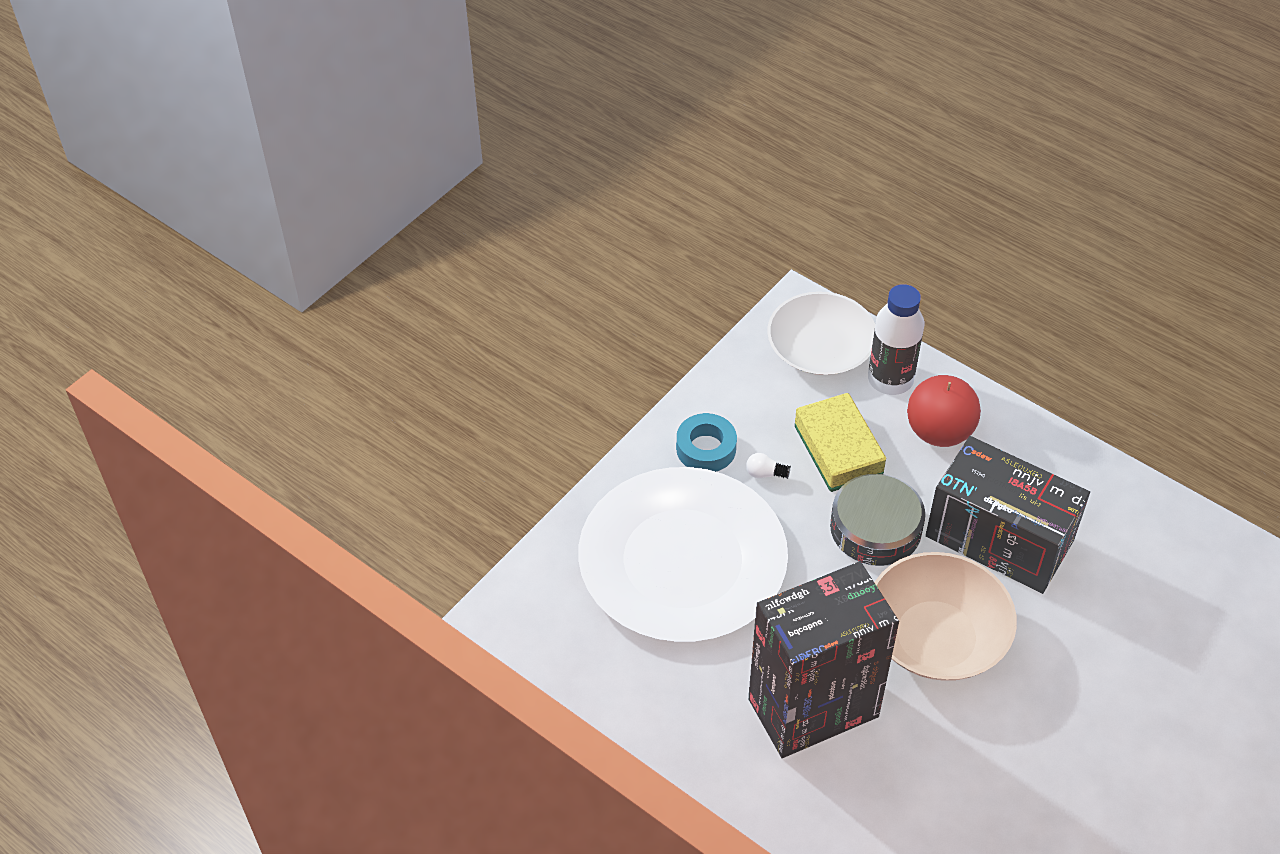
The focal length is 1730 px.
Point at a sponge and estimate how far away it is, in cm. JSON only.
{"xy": [839, 440], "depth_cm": 164.6}
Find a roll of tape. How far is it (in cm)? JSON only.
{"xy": [711, 429], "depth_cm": 167.7}
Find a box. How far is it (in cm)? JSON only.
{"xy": [1006, 513], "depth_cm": 153.1}
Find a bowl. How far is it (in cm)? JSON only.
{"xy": [821, 333], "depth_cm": 176.1}
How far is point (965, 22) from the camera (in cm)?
343.8
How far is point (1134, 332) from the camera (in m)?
2.936
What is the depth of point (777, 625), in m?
1.369
